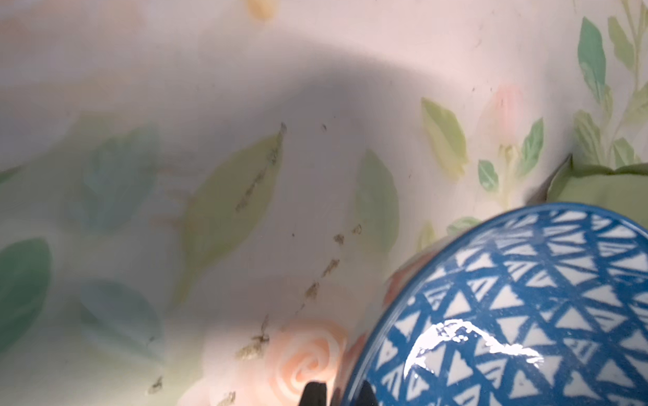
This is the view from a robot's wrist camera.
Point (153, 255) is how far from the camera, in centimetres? Roughly 12.6 centimetres.
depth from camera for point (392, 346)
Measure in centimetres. Roughly 12.5 centimetres.
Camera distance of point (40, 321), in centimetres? Roughly 11.4 centimetres.
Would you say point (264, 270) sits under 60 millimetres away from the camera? Nope.
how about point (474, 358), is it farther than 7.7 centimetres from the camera Yep.
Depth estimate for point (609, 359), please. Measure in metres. Roughly 0.131 metres.
